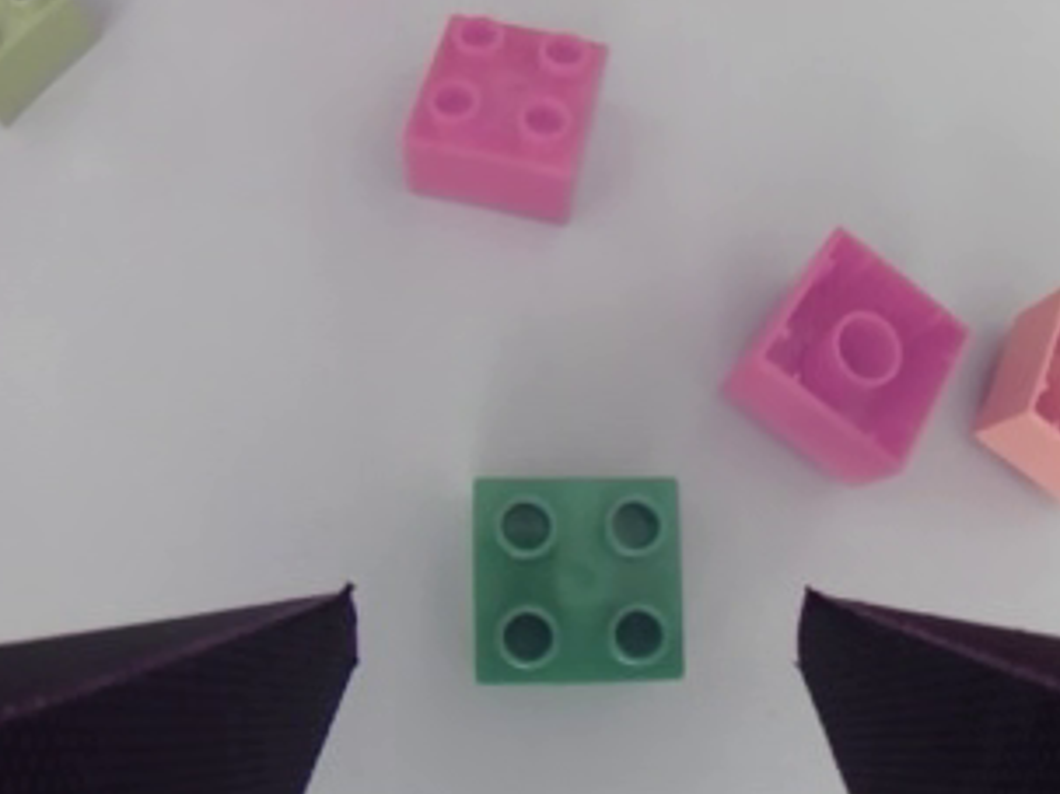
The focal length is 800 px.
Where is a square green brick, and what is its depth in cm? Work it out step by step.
Pixel: (575, 536)
Edges: (477, 583), (680, 577)
Apparent size = sqrt((680 - 477)^2 + (583 - 577)^2) = 203 px
Actual size ≈ 3.0 cm
Depth = focal length * actual size / apparent size = 800 * 3.0 / 203 = 11.8 cm
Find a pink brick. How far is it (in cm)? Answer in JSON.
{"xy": [841, 372], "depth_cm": 12.7}
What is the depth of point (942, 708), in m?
0.07
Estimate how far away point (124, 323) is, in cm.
13.6
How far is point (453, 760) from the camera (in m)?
0.12
